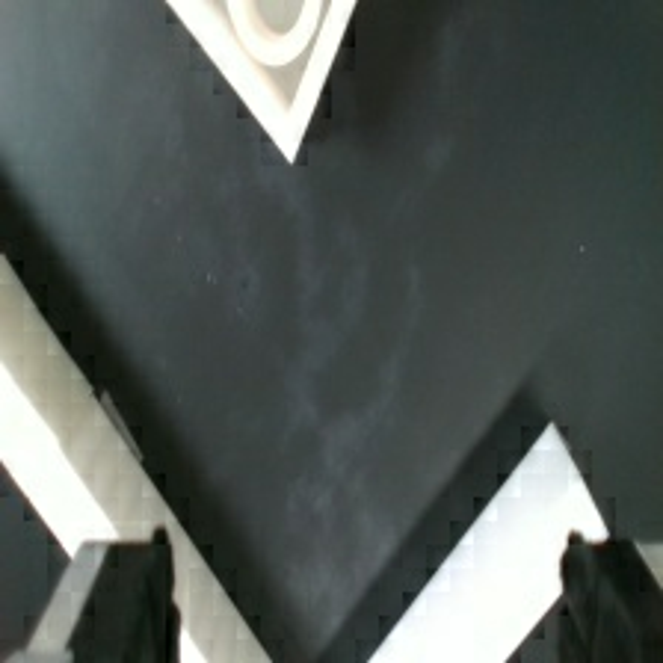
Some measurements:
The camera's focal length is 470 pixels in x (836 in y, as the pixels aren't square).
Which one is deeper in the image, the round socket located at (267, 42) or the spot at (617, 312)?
The spot at (617, 312) is deeper.
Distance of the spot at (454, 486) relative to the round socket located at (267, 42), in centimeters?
It's about 14.0 centimeters.
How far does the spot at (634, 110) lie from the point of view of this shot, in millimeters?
I'd estimate 190 millimeters.
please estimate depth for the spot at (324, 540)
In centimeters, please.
Depth: 22.8 centimeters.
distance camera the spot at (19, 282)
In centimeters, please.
Around 20.2 centimeters.
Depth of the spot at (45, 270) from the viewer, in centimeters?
The spot at (45, 270) sits about 20.4 centimeters away.
